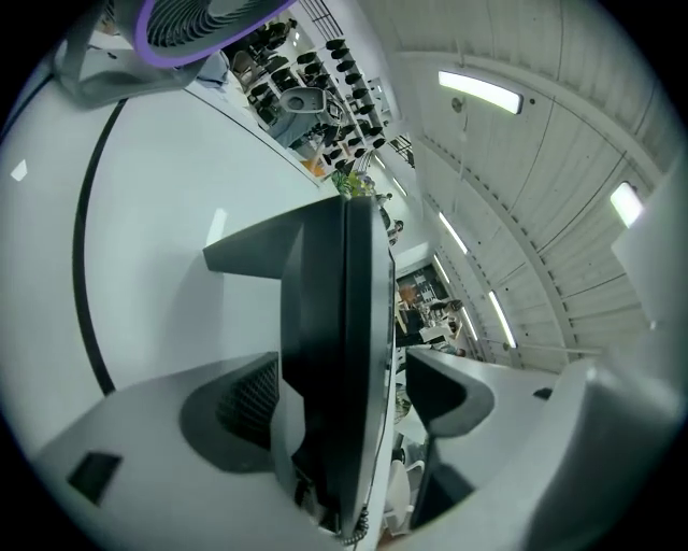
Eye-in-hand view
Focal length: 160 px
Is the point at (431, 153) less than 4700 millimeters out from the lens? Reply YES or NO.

YES

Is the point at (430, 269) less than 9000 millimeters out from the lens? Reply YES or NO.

YES

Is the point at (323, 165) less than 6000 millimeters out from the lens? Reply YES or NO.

YES

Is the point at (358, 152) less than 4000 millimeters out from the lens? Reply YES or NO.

YES

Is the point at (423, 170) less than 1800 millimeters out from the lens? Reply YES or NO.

NO

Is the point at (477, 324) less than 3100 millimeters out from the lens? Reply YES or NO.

NO

